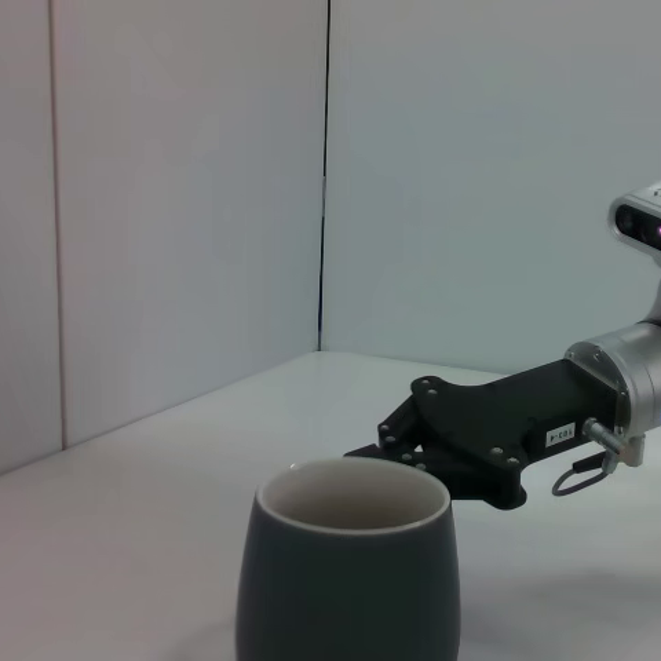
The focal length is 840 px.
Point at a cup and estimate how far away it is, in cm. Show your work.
Position in the image: (347, 565)
Edge pixels: (243, 559), (456, 559)
Size in pixels = 456 - 243 = 213 px
Physical size ≈ 7.9 cm
Distance = focal length × physical size / size in pixels = 840 × 7.9 / 213 = 31.2 cm
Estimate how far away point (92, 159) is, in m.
0.608
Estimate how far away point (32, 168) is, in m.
0.558
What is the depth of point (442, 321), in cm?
94.4
